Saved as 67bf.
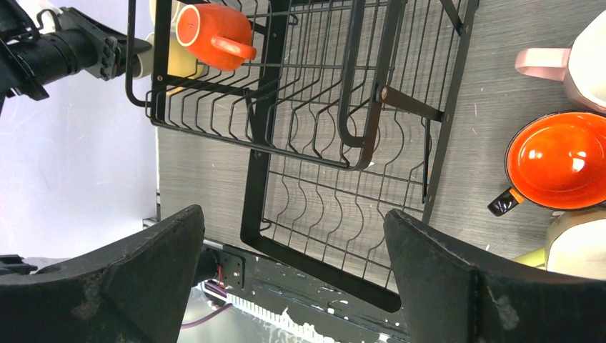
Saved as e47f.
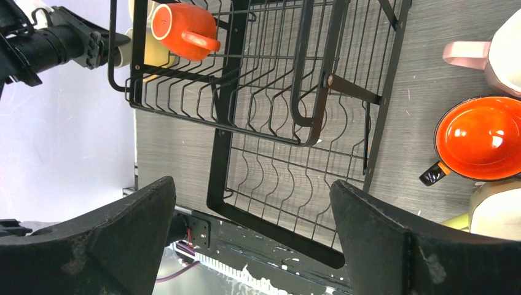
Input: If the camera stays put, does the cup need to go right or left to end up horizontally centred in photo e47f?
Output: left
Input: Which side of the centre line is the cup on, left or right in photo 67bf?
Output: right
